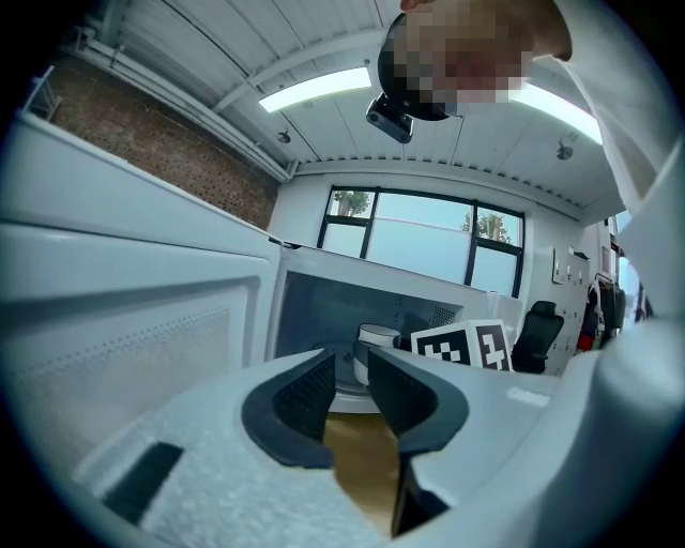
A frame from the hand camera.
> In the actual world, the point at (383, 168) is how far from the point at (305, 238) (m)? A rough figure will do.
1.76 m
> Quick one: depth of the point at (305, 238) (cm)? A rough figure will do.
284 cm
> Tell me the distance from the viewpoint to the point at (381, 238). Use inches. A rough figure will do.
99 in
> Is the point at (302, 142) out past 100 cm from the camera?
Yes
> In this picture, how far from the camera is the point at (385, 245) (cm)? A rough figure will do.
249 cm
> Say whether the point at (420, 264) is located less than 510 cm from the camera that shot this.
Yes
